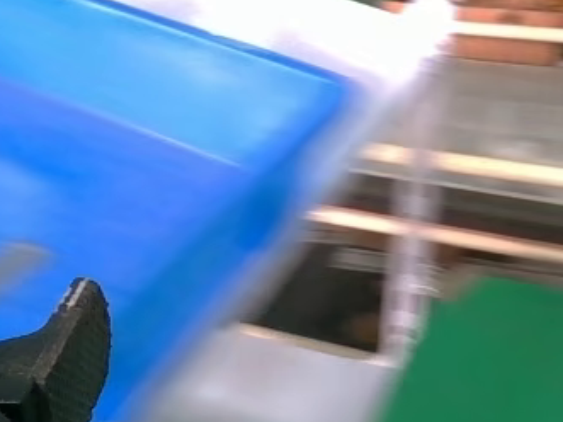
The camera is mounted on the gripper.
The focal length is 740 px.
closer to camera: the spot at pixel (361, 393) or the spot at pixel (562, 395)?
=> spot at pixel (562, 395)
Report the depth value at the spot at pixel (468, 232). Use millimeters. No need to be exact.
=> 1044
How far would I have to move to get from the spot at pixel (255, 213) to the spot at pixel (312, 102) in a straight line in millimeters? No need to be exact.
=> 119
